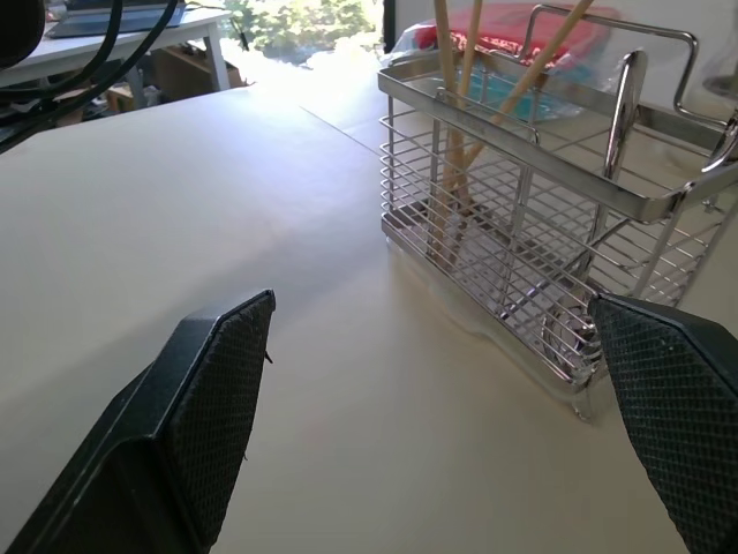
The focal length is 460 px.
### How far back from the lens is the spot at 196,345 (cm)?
roughly 7.1 cm

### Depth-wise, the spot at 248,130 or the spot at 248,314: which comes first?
the spot at 248,314

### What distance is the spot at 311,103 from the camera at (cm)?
roughly 66.9 cm

